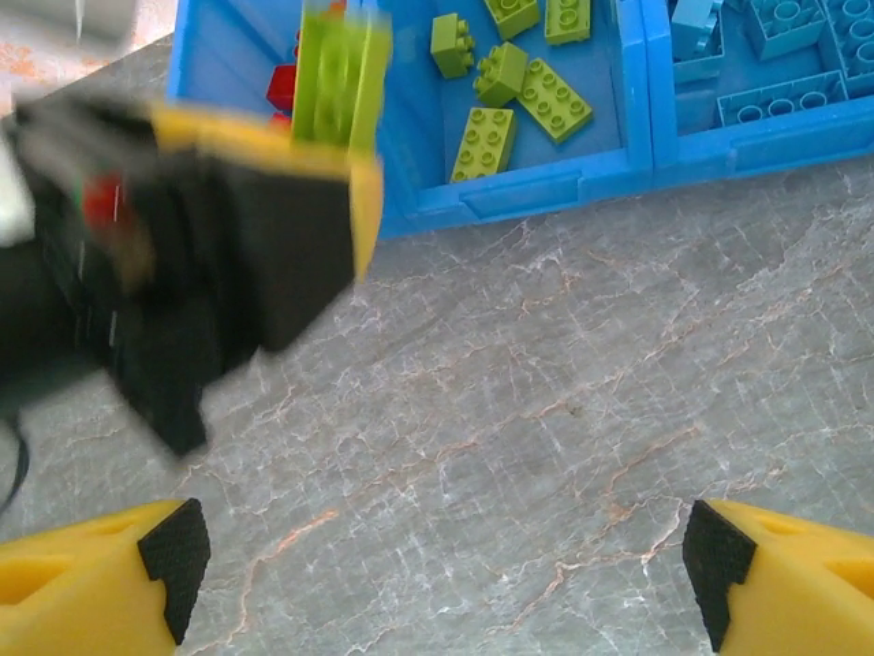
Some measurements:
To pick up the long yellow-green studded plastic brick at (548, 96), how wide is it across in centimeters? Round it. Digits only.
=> 3
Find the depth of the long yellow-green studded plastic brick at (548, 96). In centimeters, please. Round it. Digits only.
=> 37
